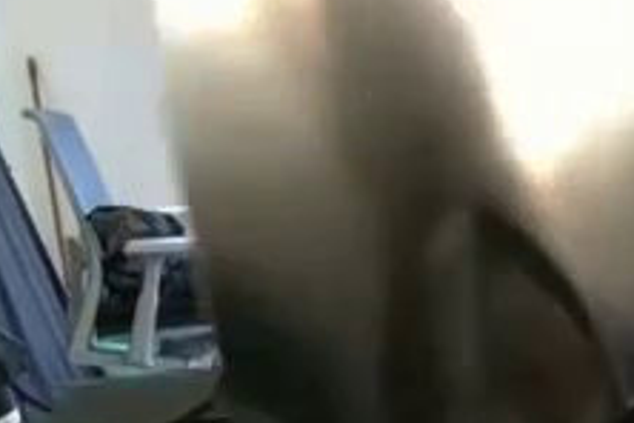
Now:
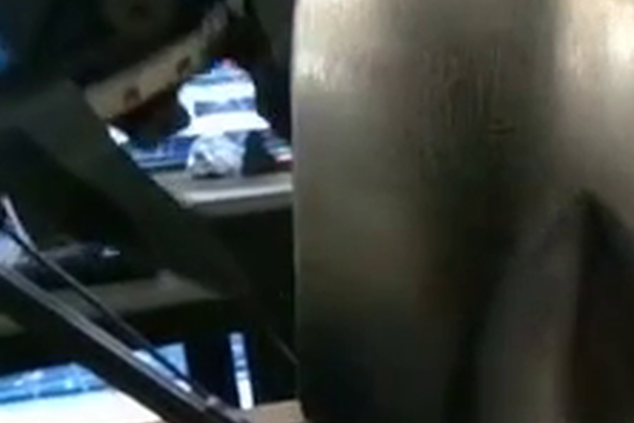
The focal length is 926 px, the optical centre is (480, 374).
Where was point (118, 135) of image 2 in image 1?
hidden
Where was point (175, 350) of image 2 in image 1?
hidden
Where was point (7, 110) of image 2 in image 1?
hidden
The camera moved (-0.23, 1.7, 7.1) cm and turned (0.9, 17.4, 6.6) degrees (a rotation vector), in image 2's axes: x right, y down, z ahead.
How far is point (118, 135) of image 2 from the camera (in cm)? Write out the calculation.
Match in image 1: hidden, so can't triangulate
Depth by eye ~ 29.6 cm
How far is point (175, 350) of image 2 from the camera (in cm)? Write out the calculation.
Match in image 1: hidden, so can't triangulate
Depth by eye ~ 99.6 cm
